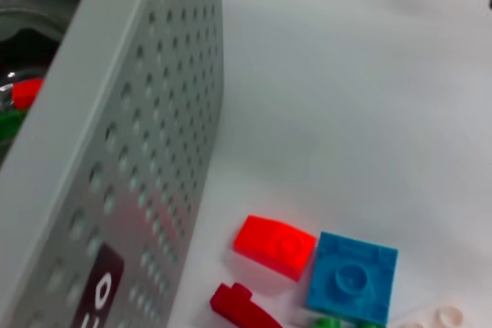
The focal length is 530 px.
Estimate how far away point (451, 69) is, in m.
0.265
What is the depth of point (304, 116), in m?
0.260
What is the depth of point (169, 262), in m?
0.189
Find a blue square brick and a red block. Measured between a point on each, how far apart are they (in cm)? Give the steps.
Blue square brick: at (352, 280), depth ≈ 21.5 cm
Red block: at (281, 247), depth ≈ 21.6 cm
Gap in the image plane ≈ 3.1 cm
Depth gap = 21.6 - 21.5 = 0.1 cm
Total distance = √(gap in the image plane² + depth gap²) = √(3.1² + 0.1²) = 3.1 cm
